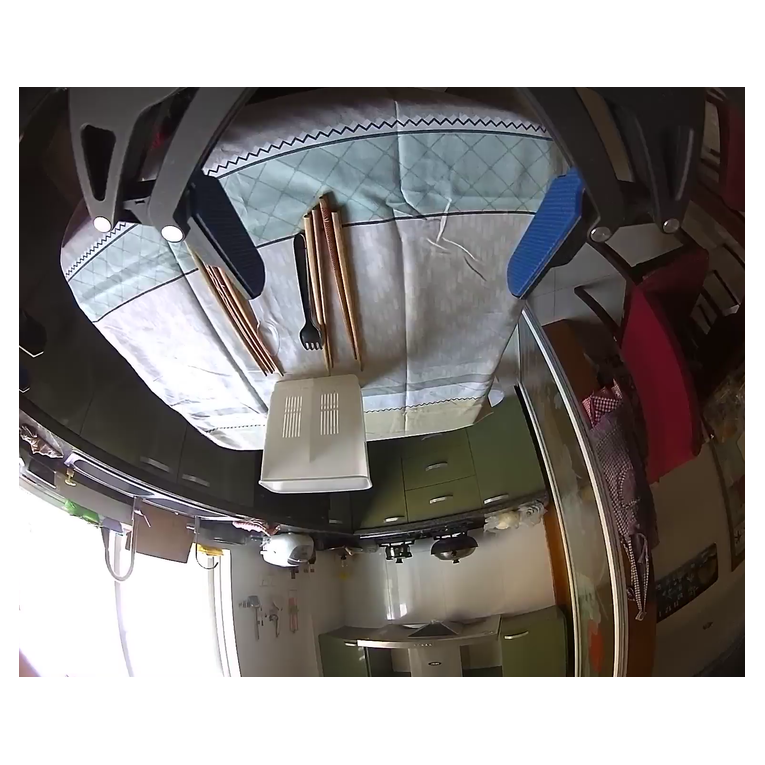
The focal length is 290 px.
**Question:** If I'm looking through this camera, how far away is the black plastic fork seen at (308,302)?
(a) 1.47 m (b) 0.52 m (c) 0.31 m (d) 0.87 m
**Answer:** c

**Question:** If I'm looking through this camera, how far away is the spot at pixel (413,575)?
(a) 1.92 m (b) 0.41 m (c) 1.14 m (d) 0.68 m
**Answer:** a

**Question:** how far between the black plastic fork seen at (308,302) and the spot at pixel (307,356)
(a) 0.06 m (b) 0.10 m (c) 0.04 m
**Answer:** b

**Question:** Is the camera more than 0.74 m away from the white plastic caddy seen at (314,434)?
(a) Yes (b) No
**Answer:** b

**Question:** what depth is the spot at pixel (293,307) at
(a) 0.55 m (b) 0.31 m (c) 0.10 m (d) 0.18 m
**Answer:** b

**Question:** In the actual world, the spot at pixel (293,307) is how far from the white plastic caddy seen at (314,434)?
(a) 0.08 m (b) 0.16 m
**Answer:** b

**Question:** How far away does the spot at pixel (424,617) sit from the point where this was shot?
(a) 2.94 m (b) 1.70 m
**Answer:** b

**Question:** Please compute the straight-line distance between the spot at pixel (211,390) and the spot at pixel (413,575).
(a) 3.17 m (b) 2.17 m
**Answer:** b

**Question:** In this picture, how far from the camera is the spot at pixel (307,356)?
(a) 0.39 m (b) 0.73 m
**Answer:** a

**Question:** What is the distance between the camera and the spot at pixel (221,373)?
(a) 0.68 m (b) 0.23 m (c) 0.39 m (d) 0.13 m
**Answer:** c

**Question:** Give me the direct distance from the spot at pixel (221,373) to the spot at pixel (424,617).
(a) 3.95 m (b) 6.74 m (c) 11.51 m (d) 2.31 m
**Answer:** d

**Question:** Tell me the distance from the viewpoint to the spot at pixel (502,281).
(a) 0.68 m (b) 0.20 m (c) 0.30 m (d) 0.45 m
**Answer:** c

